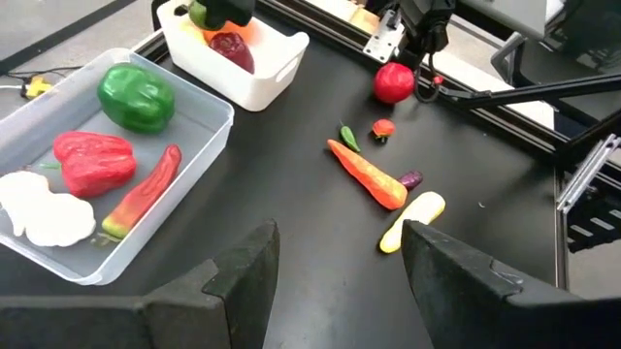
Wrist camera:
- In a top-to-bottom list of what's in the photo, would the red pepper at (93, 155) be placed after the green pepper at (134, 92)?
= yes
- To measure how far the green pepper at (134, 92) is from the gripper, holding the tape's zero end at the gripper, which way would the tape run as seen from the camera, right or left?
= left
